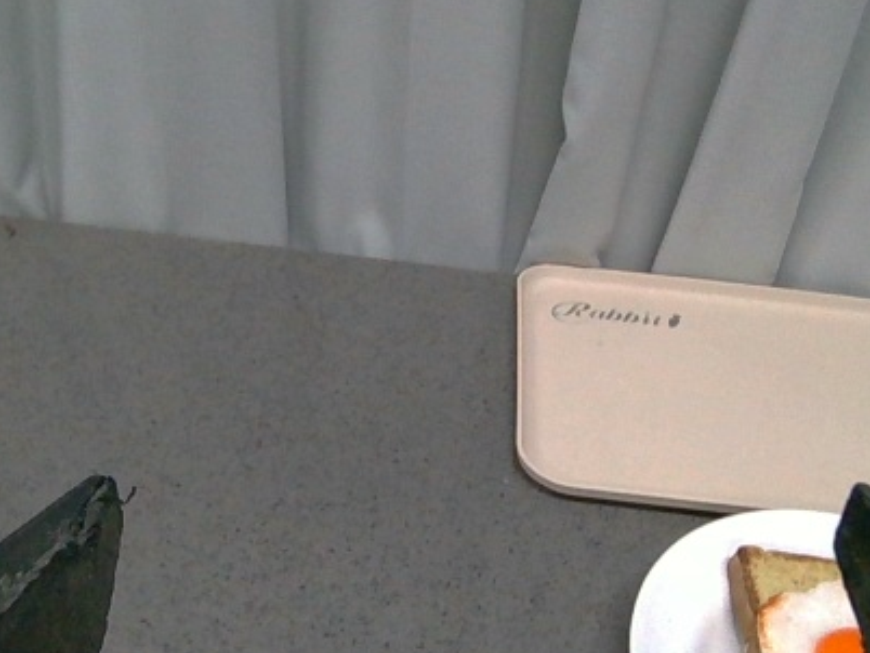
**Question:** If the image gets a direction arrow showing which way the egg at pixel (788,634) must move to reach the gripper, does it point right or left?
**Answer:** left

**Question:** Would someone who claims the egg at pixel (788,634) lies left of the image centre be mistaken?
**Answer:** yes

